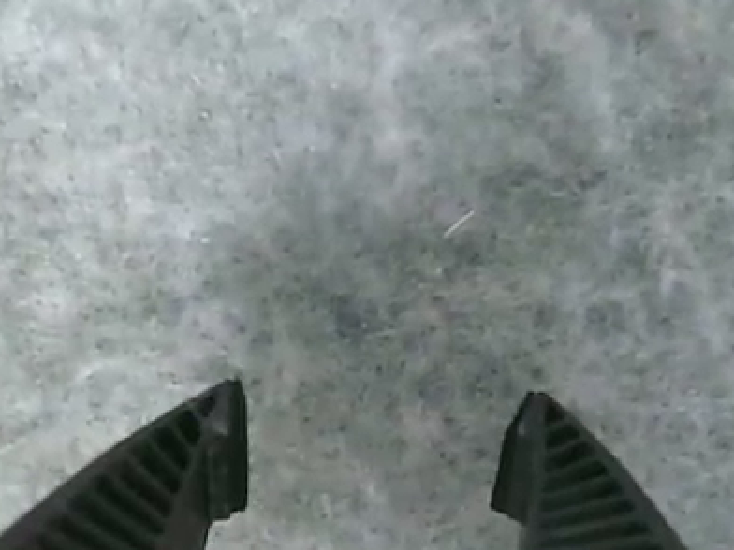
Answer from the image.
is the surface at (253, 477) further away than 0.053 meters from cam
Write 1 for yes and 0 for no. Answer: 1
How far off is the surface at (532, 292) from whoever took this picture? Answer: From the viewpoint of this photo, the surface at (532, 292) is 0.133 meters away.
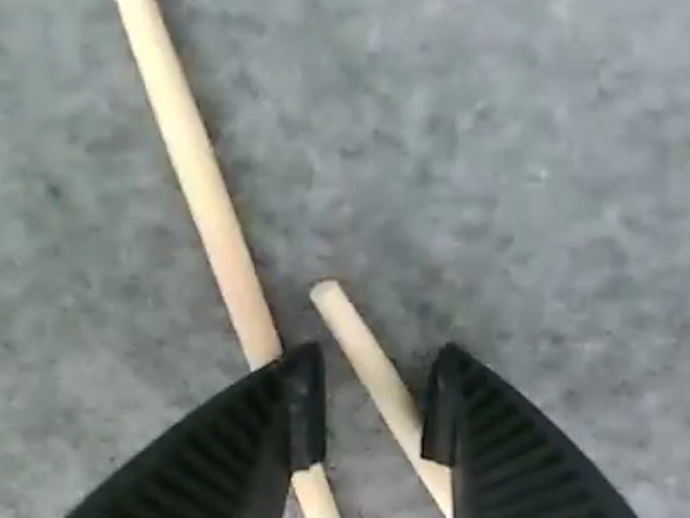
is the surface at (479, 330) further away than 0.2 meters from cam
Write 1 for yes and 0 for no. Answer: 0
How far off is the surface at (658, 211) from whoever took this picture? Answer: From the viewpoint of this photo, the surface at (658, 211) is 0.107 meters away.
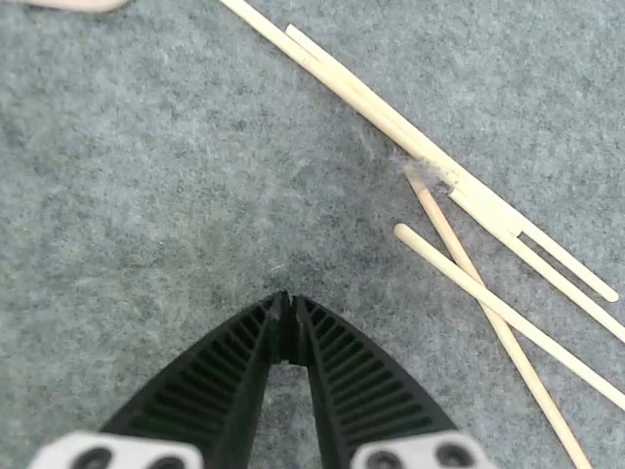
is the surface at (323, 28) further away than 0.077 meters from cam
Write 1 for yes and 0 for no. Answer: 1
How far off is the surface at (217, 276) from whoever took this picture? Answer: From the viewpoint of this photo, the surface at (217, 276) is 0.151 meters away.
